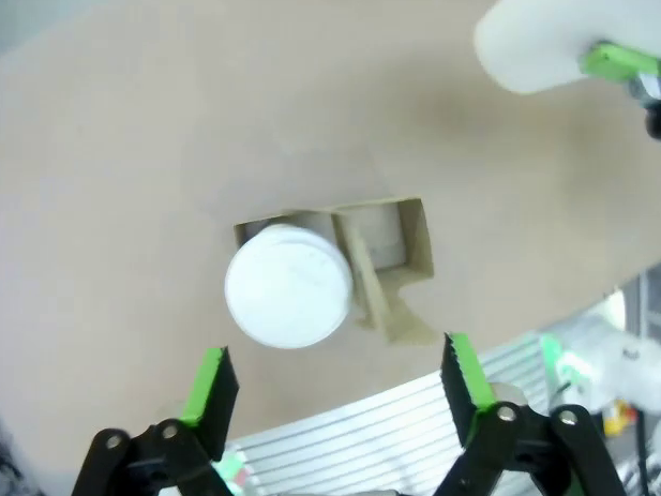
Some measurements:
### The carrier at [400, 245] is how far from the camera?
18.0 inches

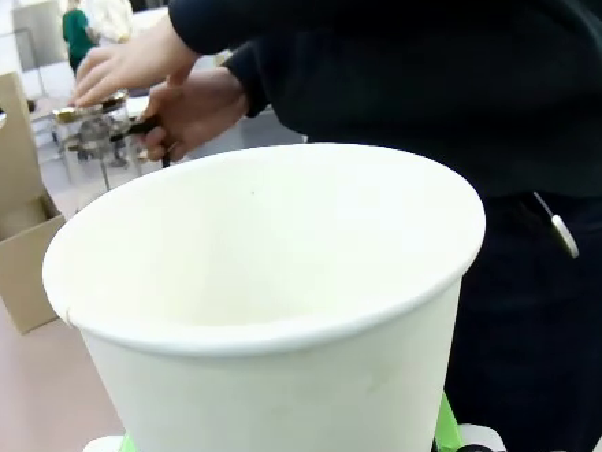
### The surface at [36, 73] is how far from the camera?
200.0 inches

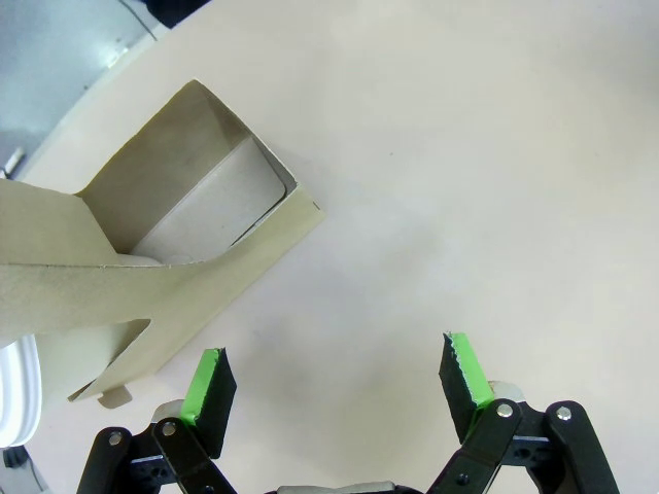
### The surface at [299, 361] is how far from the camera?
9.6 inches

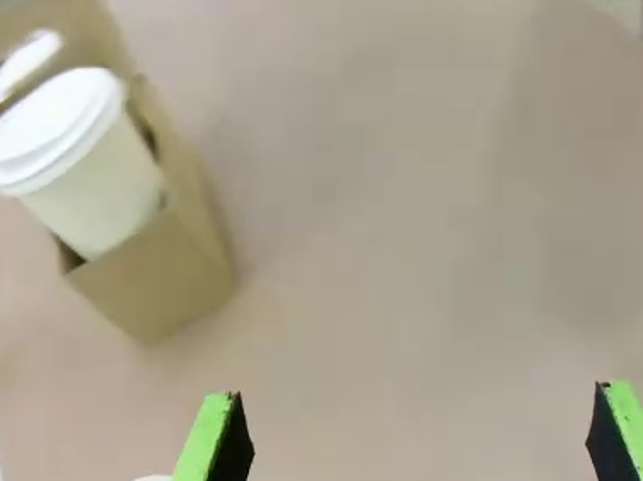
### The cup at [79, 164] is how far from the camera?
12.3 inches

